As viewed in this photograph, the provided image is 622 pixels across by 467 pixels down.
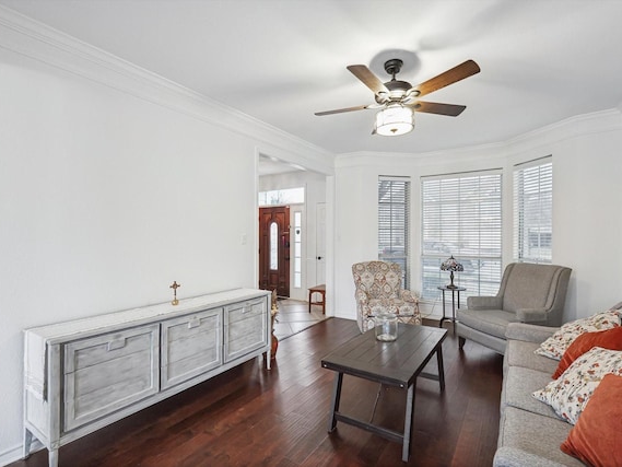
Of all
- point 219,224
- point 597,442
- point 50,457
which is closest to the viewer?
point 597,442

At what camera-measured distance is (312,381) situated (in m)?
3.21

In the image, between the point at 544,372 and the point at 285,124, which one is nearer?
the point at 544,372

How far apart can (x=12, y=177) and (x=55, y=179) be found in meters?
0.23

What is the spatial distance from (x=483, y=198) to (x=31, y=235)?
5399mm

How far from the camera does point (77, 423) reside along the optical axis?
2041 mm

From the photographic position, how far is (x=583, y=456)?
134 centimetres

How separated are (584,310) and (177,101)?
15.7 feet

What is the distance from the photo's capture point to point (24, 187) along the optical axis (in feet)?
7.11

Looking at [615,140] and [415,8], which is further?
[615,140]

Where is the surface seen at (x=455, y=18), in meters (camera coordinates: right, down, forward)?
(0.88, -1.31, 2.05)

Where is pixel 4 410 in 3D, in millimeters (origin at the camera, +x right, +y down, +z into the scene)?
(-1853, 1073, 2081)

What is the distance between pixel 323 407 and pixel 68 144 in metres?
2.71

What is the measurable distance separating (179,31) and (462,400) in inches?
138

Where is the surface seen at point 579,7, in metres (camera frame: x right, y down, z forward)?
(1.57, -1.32, 1.95)

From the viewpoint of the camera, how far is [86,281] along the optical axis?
247cm

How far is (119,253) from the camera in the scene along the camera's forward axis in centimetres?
267

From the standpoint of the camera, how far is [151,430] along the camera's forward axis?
95.2 inches

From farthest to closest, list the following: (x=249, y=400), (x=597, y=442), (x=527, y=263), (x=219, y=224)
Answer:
(x=527, y=263), (x=219, y=224), (x=249, y=400), (x=597, y=442)

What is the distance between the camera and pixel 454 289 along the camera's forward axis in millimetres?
4713

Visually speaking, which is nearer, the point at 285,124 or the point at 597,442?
the point at 597,442

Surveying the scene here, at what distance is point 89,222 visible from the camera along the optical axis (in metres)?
2.49

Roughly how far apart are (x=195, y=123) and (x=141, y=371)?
2.22m
